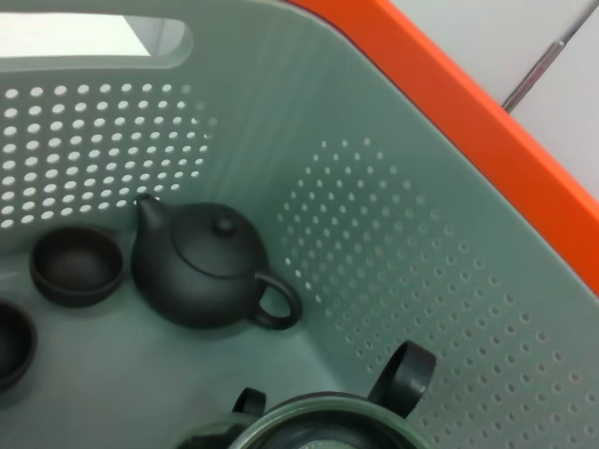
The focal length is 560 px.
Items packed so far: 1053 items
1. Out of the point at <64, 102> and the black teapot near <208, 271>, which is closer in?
point at <64, 102>
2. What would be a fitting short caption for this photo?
Dark tea set in a plastic bin
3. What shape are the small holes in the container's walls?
The small holes are round.
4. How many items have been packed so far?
1053 items
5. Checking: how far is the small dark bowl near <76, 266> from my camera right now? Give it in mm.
319
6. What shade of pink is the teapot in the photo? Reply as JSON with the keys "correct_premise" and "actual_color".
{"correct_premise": false, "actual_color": "black"}
